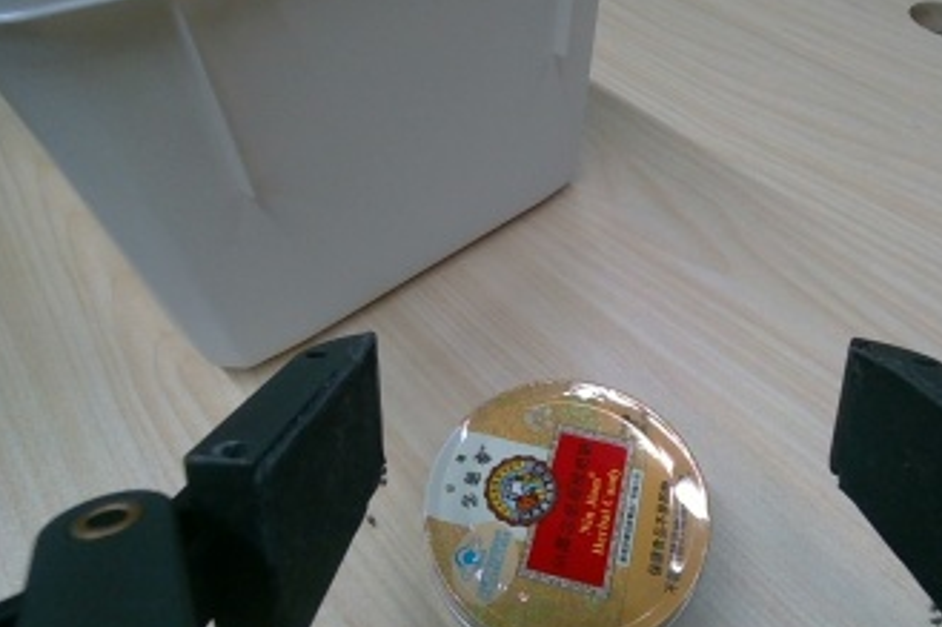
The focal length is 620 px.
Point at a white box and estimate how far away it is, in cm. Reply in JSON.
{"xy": [299, 130], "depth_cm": 16.5}
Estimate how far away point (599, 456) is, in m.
0.160
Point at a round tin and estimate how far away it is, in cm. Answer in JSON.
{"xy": [565, 499], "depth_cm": 15.2}
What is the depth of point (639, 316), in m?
0.223
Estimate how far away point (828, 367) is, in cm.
21.2
